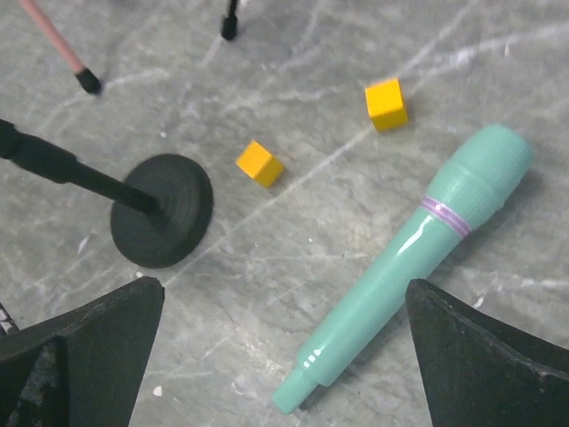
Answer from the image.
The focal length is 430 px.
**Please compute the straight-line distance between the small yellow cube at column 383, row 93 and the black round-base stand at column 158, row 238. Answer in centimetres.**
22.6 centimetres

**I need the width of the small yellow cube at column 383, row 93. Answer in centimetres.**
2.5 centimetres

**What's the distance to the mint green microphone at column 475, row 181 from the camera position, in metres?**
0.257 metres

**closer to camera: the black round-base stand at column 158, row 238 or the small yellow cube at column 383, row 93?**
the small yellow cube

